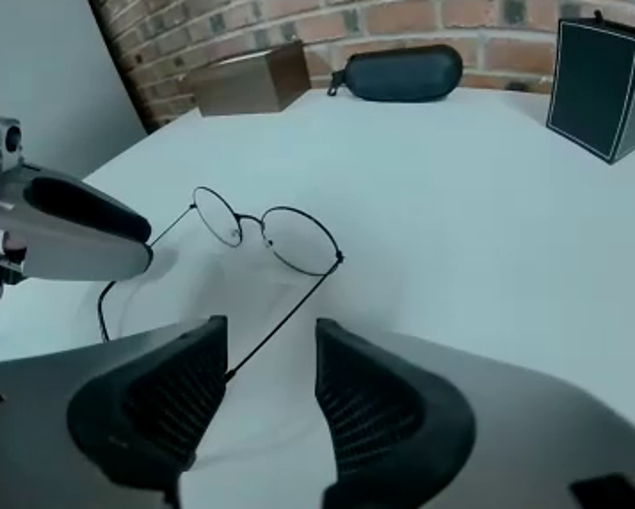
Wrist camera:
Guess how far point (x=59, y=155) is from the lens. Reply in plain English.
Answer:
That's 46.5 cm.
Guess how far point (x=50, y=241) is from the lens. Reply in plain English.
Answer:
That's 9.8 cm.
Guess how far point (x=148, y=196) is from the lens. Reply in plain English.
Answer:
That's 28.9 cm.
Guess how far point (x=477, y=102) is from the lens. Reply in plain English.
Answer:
That's 30.3 cm.
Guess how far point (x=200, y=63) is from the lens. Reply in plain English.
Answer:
That's 49.0 cm.
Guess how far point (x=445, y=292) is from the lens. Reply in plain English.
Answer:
That's 16.0 cm.
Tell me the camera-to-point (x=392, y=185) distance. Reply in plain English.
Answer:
Around 22.7 cm.
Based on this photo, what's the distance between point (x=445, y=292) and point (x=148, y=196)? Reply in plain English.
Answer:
I get 32.7 cm.
